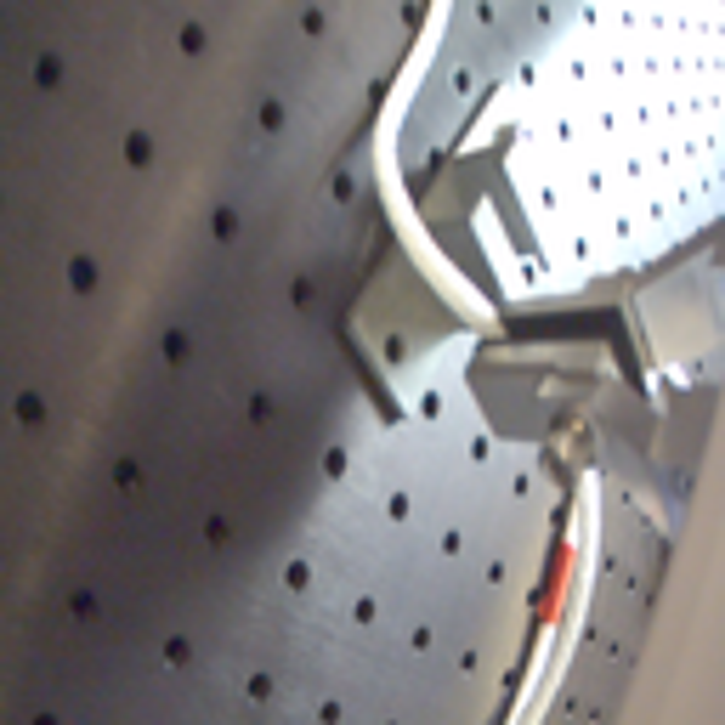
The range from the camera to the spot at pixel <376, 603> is 16.6 cm.
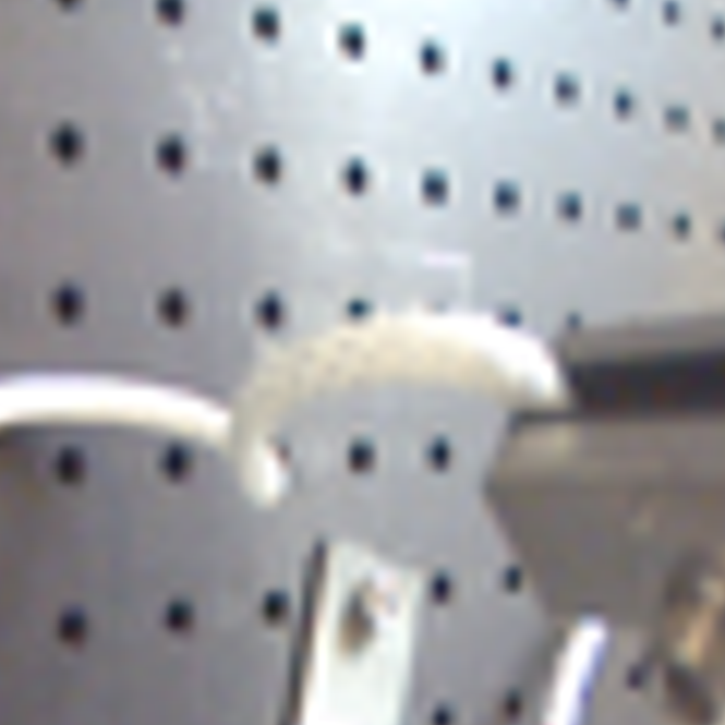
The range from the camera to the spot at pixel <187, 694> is 26.3 cm.
